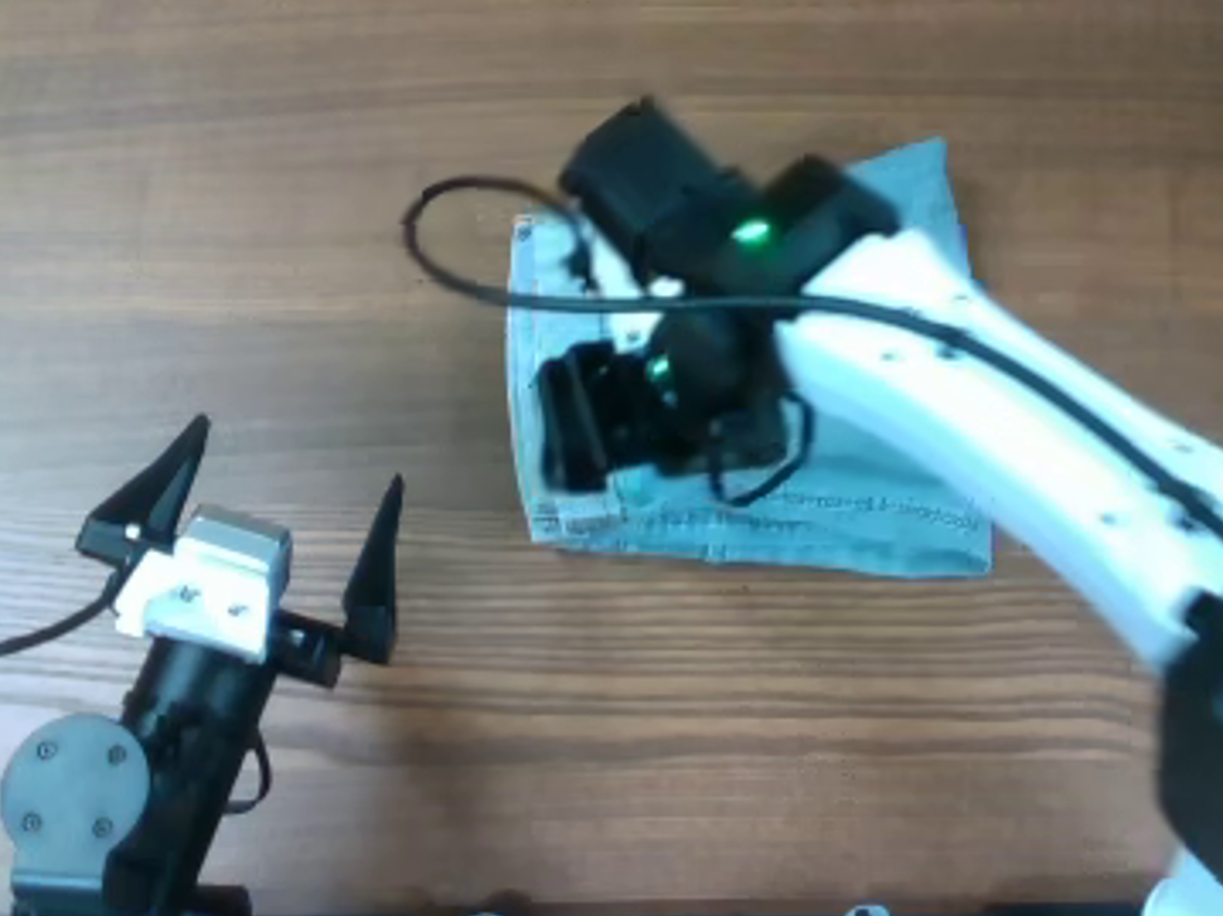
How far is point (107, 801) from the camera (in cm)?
58.8
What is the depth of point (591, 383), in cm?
71.7
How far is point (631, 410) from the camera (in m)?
0.72
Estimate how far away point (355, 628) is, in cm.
70.9
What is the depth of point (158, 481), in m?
0.71
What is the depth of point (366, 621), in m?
0.70
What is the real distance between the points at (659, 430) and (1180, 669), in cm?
31.9
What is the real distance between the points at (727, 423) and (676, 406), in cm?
2.6
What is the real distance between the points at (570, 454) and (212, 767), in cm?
21.0
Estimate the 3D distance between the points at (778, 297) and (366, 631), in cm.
27.6
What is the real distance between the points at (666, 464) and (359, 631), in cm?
15.9
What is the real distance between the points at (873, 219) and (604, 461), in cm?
19.9
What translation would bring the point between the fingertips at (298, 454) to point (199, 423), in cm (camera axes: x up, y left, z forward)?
1.5, 4.5, -1.0
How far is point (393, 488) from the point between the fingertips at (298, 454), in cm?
5.1
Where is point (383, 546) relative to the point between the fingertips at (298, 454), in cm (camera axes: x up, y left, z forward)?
-4.1, -4.6, -3.3
